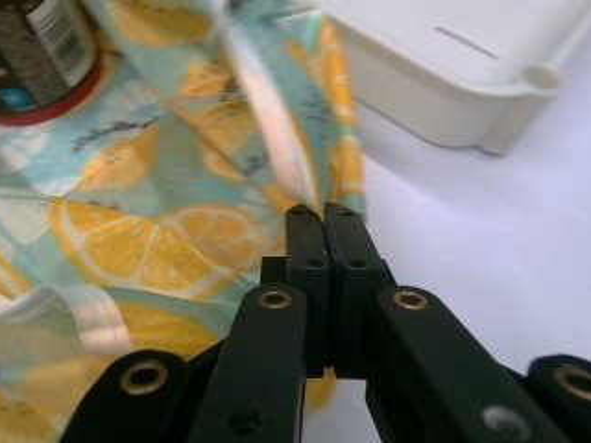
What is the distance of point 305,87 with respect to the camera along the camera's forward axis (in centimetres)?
13.8

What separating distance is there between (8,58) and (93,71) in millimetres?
38

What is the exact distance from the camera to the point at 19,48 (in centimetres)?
14.8

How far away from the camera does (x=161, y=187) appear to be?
159 millimetres

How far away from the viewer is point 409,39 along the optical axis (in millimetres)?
204

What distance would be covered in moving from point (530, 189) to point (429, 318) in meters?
0.127

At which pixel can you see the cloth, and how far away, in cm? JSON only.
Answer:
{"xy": [122, 229], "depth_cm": 11.6}

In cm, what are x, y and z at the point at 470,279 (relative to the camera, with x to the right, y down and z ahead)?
(6.3, 2.1, 14.8)

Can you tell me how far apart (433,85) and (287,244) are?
98 millimetres

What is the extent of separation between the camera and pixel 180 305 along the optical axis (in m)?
0.107

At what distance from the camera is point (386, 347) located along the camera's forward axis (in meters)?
0.068

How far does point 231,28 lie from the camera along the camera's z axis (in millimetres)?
128

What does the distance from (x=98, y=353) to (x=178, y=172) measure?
84 mm

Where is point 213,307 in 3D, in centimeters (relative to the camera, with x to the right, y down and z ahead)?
(-2.3, 2.4, 11.0)

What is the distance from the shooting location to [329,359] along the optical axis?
83 mm

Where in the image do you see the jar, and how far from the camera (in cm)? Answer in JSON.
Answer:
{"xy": [12, 56], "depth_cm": 14.8}

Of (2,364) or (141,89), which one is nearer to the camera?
(2,364)

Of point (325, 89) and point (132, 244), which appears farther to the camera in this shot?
point (325, 89)
